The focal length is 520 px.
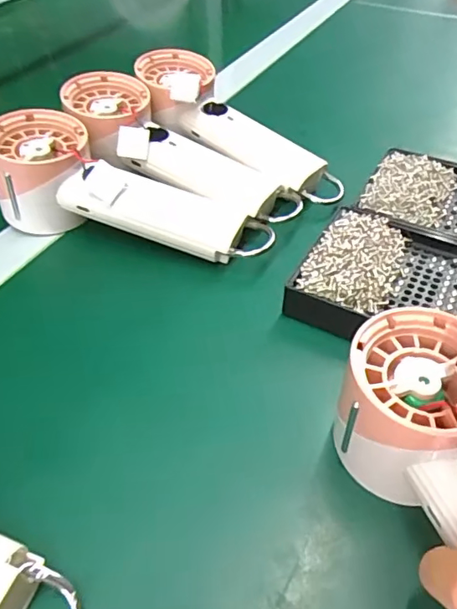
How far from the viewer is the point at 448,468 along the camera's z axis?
194 mm

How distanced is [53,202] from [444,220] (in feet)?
0.85

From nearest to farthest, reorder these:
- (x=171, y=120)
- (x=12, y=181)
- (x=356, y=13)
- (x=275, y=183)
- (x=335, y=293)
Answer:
(x=335, y=293) → (x=12, y=181) → (x=275, y=183) → (x=171, y=120) → (x=356, y=13)

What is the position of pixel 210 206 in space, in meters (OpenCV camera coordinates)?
(-0.012, -0.065, 0.344)

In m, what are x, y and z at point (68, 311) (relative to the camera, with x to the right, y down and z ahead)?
(-0.098, 0.004, 0.325)

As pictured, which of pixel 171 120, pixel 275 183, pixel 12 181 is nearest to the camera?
pixel 12 181

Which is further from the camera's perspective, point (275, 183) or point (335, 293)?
point (275, 183)

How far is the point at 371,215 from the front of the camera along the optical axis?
0.33 m

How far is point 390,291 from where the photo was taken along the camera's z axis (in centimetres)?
29.5

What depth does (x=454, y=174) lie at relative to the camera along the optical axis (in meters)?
0.37

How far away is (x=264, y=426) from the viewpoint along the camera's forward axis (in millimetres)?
298

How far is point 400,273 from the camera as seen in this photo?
0.998ft

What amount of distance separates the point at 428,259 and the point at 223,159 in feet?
0.52

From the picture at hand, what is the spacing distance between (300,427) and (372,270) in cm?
9.9

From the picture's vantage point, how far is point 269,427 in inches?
11.72

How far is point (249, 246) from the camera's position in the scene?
0.35 metres

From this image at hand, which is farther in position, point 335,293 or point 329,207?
point 329,207

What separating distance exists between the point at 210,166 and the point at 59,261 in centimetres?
12.2

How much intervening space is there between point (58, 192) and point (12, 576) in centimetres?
22.5

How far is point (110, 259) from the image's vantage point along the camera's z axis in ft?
1.15

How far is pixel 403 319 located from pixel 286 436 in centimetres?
10.7

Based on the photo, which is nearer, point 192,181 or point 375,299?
point 375,299

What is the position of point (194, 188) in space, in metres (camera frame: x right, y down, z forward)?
(-0.023, -0.079, 0.354)
